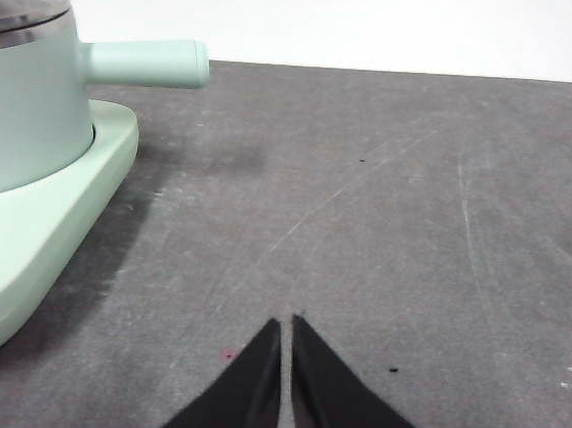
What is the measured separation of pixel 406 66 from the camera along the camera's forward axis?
0.692 m

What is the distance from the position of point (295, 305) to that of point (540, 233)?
21.3 cm

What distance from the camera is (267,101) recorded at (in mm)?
566

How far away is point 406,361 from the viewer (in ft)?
0.839

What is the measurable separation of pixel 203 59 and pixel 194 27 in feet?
1.328

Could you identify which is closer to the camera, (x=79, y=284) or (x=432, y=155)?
(x=79, y=284)

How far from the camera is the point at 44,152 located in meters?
0.282

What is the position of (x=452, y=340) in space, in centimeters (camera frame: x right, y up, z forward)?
(9.7, -7.4, 27.1)

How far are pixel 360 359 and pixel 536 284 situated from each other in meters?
0.146

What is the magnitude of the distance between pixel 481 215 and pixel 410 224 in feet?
0.214

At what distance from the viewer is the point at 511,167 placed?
458 millimetres

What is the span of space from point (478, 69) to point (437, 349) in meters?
0.551

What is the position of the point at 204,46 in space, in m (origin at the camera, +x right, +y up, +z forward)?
(-0.056, 0.114, 0.318)

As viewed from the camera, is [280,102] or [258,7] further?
[258,7]

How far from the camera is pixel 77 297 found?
0.281 m

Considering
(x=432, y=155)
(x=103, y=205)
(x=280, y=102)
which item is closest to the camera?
(x=103, y=205)

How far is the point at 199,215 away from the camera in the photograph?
0.361m

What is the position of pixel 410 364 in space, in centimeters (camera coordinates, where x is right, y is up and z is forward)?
(6.9, -8.3, 25.5)

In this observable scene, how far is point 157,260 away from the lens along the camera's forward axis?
0.314 m

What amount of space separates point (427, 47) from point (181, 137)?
406 mm

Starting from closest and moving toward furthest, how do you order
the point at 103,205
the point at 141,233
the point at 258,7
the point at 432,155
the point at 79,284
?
the point at 79,284, the point at 103,205, the point at 141,233, the point at 432,155, the point at 258,7

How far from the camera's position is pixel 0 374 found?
0.234 metres
